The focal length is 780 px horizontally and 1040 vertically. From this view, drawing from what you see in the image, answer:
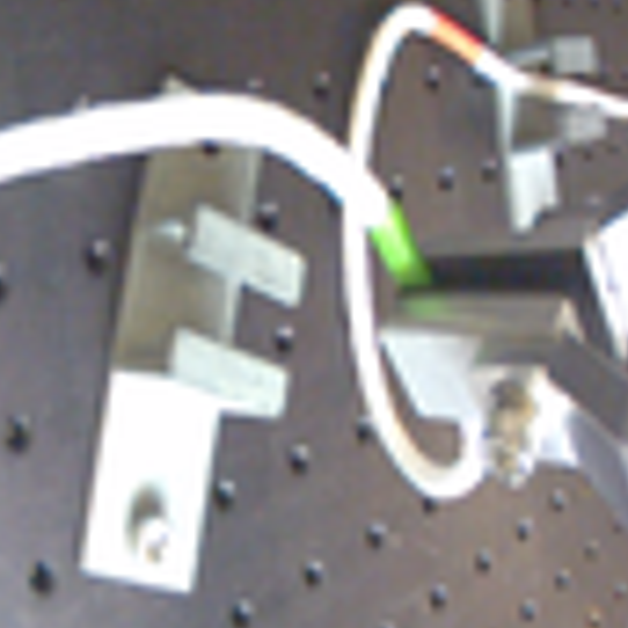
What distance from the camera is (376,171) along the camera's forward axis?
22.8cm

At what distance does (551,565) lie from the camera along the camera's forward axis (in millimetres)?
287

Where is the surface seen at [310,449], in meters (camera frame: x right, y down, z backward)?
(-0.001, 0.027, -0.208)

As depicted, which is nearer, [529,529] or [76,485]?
[76,485]

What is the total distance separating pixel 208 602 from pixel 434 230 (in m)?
0.114

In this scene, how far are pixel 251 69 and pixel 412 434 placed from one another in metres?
0.096

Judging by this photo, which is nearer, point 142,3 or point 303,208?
point 142,3

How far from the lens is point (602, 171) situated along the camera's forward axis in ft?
1.048

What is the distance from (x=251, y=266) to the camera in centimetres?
16.4

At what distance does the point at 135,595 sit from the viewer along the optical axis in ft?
0.566

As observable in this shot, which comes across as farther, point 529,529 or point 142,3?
point 529,529

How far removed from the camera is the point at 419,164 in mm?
240

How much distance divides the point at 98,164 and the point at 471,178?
0.442 ft

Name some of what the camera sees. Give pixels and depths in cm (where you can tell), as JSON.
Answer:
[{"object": "cable", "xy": [18, 164]}, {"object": "fixture", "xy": [193, 346], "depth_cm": 15.2}]

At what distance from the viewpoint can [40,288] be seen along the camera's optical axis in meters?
0.160

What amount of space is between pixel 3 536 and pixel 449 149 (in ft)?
0.541

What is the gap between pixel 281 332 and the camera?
8.09 inches

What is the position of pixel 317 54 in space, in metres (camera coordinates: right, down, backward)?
(0.001, -0.055, -0.214)
